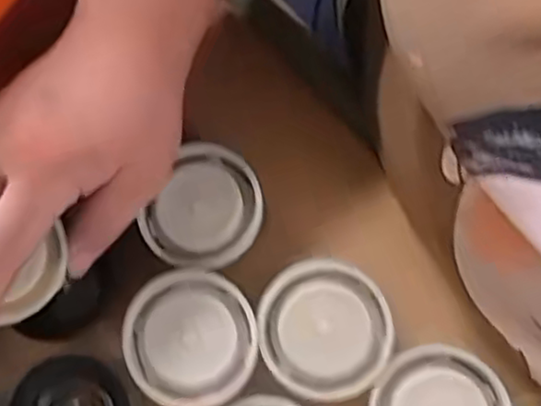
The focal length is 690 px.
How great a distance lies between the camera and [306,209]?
389mm

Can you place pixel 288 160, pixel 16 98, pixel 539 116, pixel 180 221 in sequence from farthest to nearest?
pixel 288 160, pixel 180 221, pixel 16 98, pixel 539 116

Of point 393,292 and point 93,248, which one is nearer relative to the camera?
point 93,248

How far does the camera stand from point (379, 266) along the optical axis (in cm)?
37.9

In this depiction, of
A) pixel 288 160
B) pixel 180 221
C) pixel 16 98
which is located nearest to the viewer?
pixel 16 98

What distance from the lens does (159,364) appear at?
328mm

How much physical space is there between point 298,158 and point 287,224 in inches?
1.55

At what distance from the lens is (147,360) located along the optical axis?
0.329m

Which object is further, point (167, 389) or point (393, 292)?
point (393, 292)

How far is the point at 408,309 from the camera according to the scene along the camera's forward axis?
37.0 centimetres

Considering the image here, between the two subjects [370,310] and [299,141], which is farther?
[299,141]

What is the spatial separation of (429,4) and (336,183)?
0.526 feet

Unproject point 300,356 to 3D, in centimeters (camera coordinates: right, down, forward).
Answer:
(1.4, 7.1, 32.2)

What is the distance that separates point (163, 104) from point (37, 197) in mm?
72

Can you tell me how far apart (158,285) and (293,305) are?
0.216ft

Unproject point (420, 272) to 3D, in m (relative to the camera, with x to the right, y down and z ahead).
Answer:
(0.081, 0.037, 0.376)

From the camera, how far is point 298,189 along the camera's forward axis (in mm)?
393

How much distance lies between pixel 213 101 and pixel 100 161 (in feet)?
0.380

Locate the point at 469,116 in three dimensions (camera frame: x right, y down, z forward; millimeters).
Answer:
(72, -31, 254)

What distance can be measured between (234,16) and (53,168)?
6.74 inches

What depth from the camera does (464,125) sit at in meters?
0.260

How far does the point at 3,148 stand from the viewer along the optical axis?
0.294 m

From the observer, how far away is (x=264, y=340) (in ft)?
1.074
